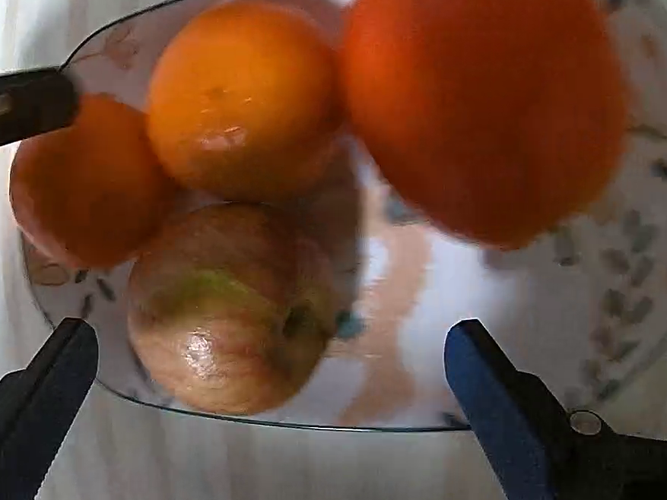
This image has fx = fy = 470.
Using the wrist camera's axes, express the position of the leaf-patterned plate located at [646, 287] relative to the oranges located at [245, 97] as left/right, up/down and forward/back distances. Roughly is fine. Right: 13 centimetres, then down: 6 centimetres, then back: 1 centimetre.
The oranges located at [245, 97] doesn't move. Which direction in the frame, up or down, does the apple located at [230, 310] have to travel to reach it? Up.
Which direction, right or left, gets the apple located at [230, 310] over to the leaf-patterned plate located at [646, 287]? Right.
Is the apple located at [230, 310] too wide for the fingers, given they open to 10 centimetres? No.
